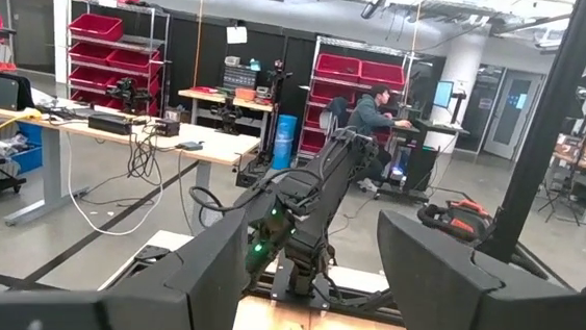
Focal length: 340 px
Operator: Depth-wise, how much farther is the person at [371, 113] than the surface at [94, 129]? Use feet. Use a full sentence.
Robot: The person at [371, 113] is farther from the camera than the surface at [94, 129] by 6.7 ft.
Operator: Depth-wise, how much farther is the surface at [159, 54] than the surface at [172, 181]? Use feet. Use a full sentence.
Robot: The surface at [159, 54] is farther from the camera than the surface at [172, 181] by 4.3 ft.
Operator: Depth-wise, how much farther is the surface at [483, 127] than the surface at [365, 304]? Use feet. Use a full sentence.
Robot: The surface at [483, 127] is farther from the camera than the surface at [365, 304] by 14.2 ft.
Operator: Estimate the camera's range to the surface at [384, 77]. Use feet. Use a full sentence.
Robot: The surface at [384, 77] has a depth from the camera of 14.6 ft.
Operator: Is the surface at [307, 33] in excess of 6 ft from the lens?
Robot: yes
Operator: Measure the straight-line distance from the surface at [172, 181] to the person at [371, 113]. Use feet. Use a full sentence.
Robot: The distance of the surface at [172, 181] from the person at [371, 113] is about 7.9 ft.
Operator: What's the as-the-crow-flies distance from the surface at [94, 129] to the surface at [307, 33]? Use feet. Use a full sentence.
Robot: In the real scene, the surface at [94, 129] and the surface at [307, 33] are separated by 11.1 ft, point to point.
